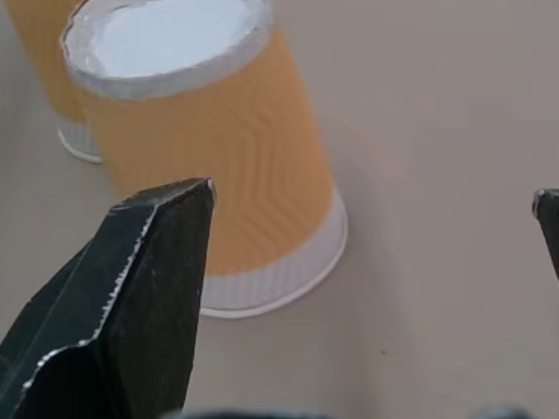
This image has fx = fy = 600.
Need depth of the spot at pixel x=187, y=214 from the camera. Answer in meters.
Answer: 0.091 meters
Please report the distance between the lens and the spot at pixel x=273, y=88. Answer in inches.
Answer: 6.1 inches
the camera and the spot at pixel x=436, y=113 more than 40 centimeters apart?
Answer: Nope
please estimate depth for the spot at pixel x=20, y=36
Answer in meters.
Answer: 0.209 meters
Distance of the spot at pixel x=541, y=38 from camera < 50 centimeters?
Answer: Yep
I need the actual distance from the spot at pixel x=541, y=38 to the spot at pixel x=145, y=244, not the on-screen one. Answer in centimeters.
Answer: 23.2 centimeters
